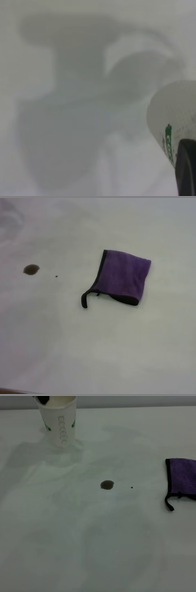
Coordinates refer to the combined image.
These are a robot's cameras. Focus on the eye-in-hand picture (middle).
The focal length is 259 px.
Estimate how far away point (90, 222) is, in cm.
66.3
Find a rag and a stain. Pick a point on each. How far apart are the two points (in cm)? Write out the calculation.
Rag: pixel (122, 277), depth ≈ 56.7 cm
Stain: pixel (31, 270), depth ≈ 57.9 cm
Offset across the image ≈ 20.4 cm
Depth offset = 57.9 − 56.7 = 1.2 cm
Total distance = √(offset across the image² + depth offset²) = √(20.4² + 1.2²) = 20.4 cm
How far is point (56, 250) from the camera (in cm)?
61.1
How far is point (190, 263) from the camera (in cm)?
60.6
